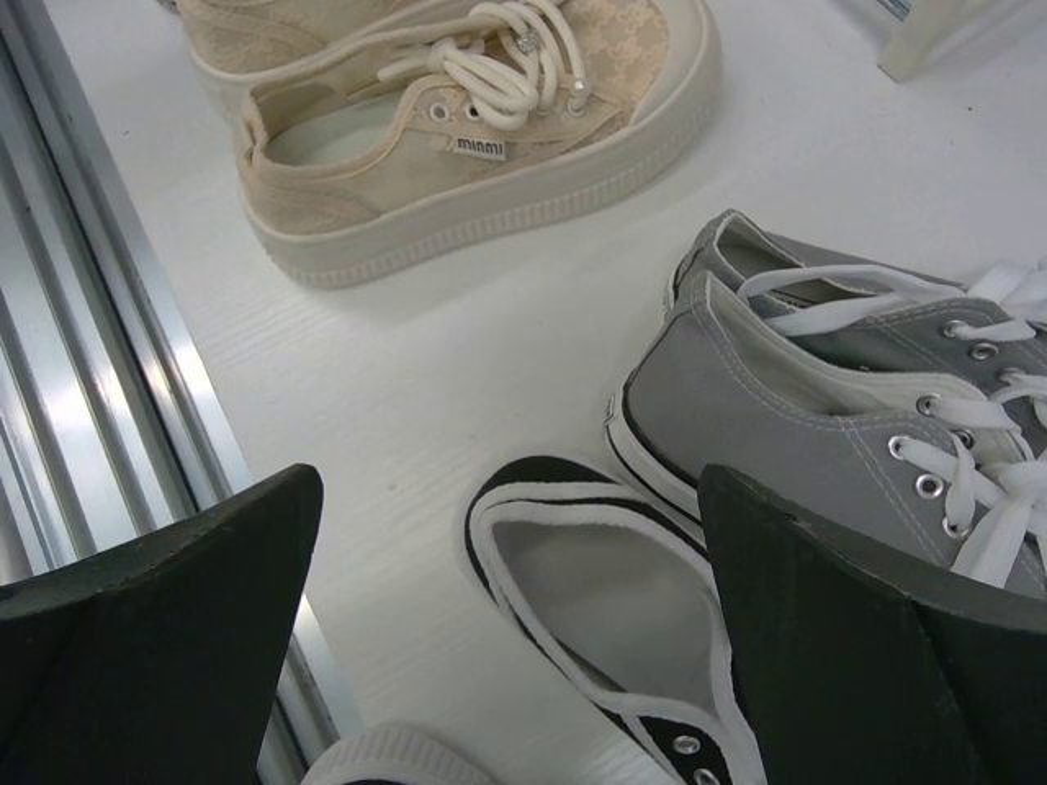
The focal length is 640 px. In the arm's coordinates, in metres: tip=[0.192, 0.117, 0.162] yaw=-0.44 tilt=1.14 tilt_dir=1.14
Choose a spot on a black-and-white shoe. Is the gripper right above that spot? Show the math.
Black-and-white shoe: pixel (390, 753)
Going straight down, the gripper lands at: (515, 512)
Offset right in the image ≈ -0.049 m
Offset up in the image ≈ -0.088 m
Image right, in the arm's axes = (cos(yaw), sin(yaw)) = (cos(-0.44), sin(-0.44)) = (0.905, -0.426)
Image up, in the arm's axes = (-sin(yaw), cos(yaw)) = (0.426, 0.905)
Move = offset right × image right + offset up × image up = -0.049 × (0.905, -0.426) + (-0.088) × (0.426, 0.905) = (-0.082, -0.059) m
New position = tip + move = (0.192, 0.117) + (-0.082, -0.059) = (0.110, 0.058) m
Length of the move = √((-0.082)² + (-0.059)²) = 0.101 m
Lined up (within 0.02 m)? 0.101 ≥ 0.02, so no
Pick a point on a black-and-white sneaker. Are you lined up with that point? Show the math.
Black-and-white sneaker: pixel (579, 563)
Going straight down, the gripper lands at: (515, 512)
Offset right in the image ≈ 0.027 m
Offset up in the image ≈ -0.016 m
Image right, in the arm's axes = (cos(yaw), sin(yaw)) = (cos(-0.44), sin(-0.44)) = (0.905, -0.426)
Image up, in the arm's axes = (-sin(yaw), cos(yaw)) = (0.426, 0.905)
Move = offset right × image right + offset up × image up = 0.027 × (0.905, -0.426) + (-0.016) × (0.426, 0.905) = (0.018, -0.026) m
New position = tip + move = (0.192, 0.117) + (0.018, -0.026) = (0.210, 0.091) m
Length of the move = √(0.018² + (-0.026)²) = 0.032 m
Lined up (within 0.02 m)? 0.032 ≥ 0.02, so no
